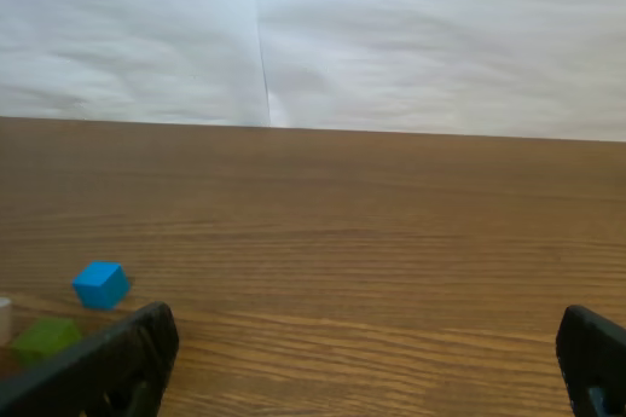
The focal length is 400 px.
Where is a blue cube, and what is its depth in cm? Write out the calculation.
Location: (99, 285)
Endpoints: (91, 264), (113, 308)
Size in the image = sqrt((113 - 91)^2 + (308 - 264)^2) = 49 px
True size: about 4.2 cm
Distance = focal length * true size / size in the image = 400 * 4.2 / 49 = 34.3 cm
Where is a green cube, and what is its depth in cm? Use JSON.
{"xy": [47, 337], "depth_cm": 26.6}
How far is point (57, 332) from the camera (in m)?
0.271
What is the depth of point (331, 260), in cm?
37.9
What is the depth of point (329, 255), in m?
0.384
